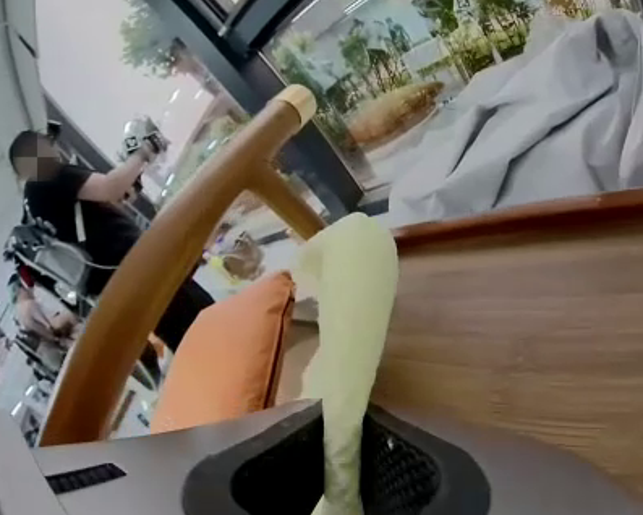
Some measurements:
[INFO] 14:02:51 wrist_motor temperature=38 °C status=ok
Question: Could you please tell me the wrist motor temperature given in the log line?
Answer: 38 °C

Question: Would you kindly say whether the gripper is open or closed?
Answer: The gripper appears to be closed on a pale yellow-green cloth.

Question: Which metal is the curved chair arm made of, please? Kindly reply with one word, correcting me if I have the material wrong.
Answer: Wood

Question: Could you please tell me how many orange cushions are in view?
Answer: One orange cushion

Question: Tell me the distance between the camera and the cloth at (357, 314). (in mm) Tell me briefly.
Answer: Depth: 88 millimeters.

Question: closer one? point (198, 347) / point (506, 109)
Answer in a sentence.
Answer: Point (506, 109) sits closer.

